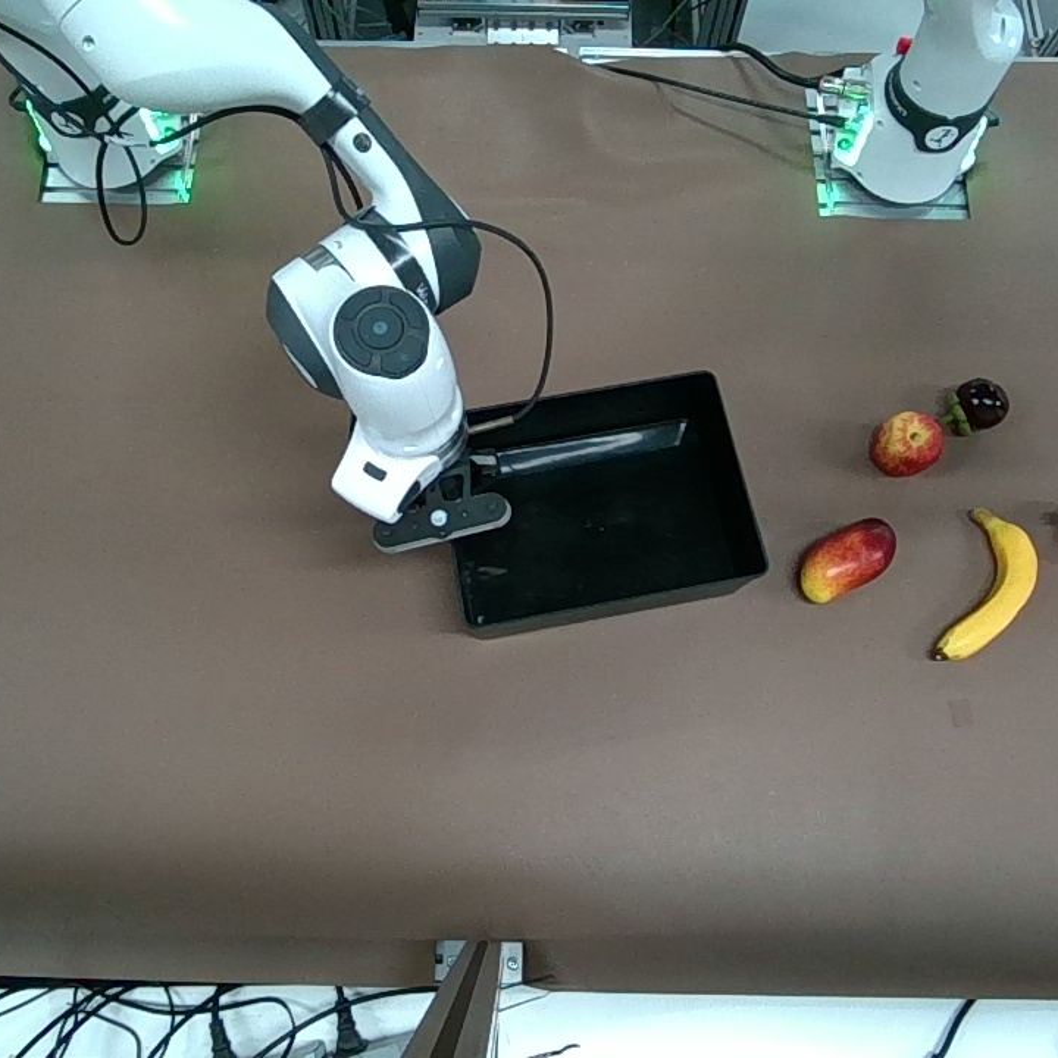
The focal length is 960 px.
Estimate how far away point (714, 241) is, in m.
1.237
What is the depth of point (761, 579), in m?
1.090
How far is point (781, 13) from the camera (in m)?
2.242
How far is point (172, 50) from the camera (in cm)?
64.7
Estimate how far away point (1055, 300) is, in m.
1.209
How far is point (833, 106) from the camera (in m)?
1.267
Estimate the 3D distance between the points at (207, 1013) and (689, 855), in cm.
50.7
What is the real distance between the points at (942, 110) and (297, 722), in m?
1.019
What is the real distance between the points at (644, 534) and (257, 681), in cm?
46.6
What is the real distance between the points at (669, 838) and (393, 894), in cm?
29.2
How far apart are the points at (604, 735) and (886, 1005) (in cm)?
37.9
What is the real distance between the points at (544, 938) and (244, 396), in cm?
70.5
